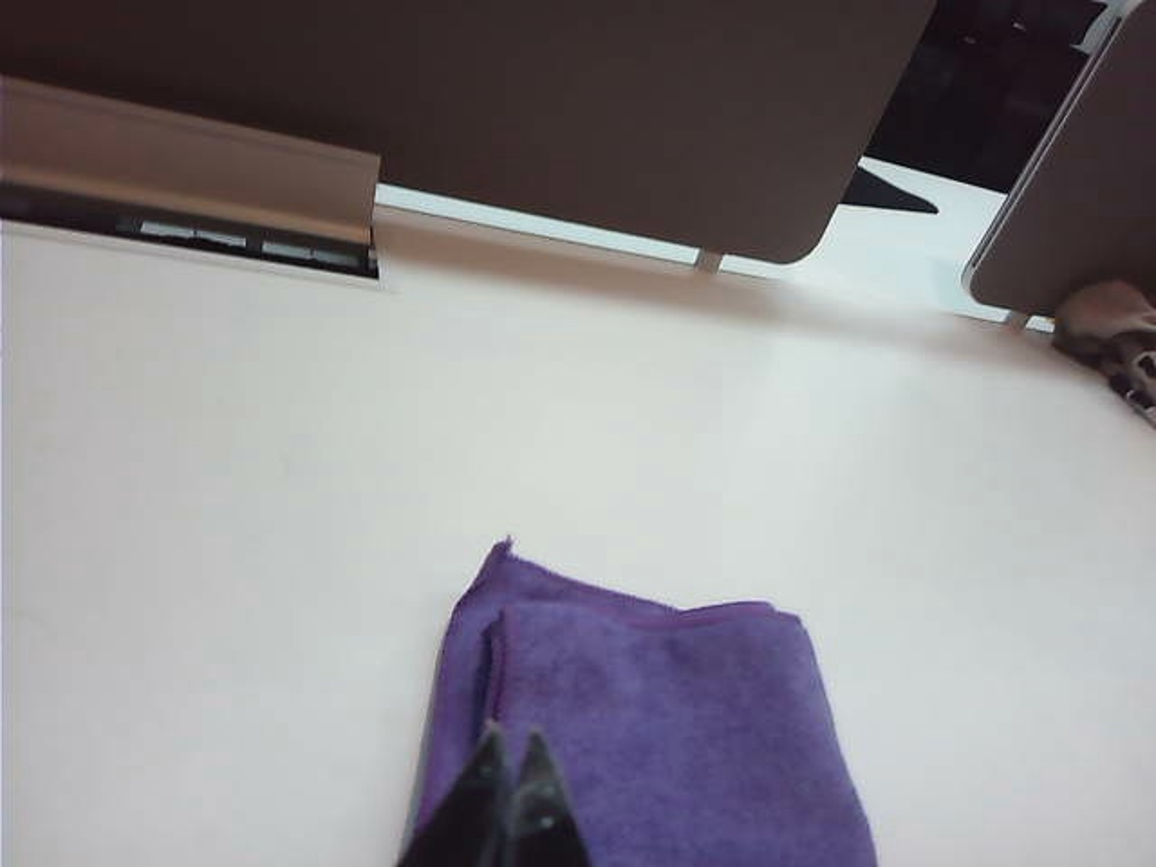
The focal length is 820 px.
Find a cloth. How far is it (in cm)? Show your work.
Position in the image: (651, 725)
Edges: (438, 677), (848, 775)
Size in pixels = sqrt((848 - 438)**2 + (775 - 677)**2) = 422 px
Physical size ~ 15.4 cm
Distance from the camera = focal length * physical size / size in pixels = 820 * 15.4 / 422 = 29.9 cm
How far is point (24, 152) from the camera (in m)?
0.533
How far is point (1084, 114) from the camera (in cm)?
77.7
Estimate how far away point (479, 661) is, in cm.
30.5
